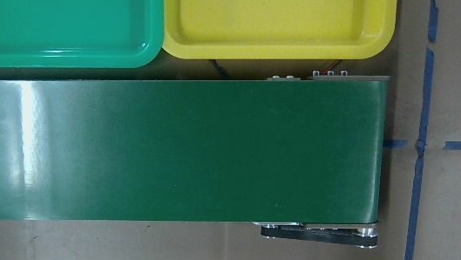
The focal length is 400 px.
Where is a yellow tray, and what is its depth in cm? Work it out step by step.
Pixel: (228, 10)
Edges: (165, 11), (395, 11)
Size in pixels = 395 − 165 = 230 px
True size ≈ 25.2 cm
Distance = focal length × true size ÷ size in pixels = 400 × 25.2 ÷ 230 = 43.8 cm
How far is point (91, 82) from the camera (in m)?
0.41
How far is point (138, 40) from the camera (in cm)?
46.9
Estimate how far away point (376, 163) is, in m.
0.42
